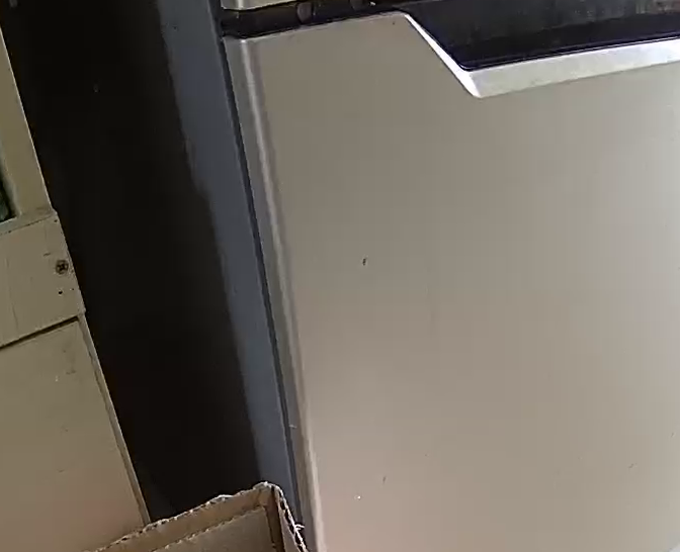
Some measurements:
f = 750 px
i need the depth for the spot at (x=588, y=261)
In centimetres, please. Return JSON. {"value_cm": 39.3}
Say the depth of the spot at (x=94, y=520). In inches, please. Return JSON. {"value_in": 15.8}
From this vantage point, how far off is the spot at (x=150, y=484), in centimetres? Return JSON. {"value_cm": 45.7}
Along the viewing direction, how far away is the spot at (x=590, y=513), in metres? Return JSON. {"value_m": 0.506}
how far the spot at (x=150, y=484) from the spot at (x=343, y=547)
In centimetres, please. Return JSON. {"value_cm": 15.0}
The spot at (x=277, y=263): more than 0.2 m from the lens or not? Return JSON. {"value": true}
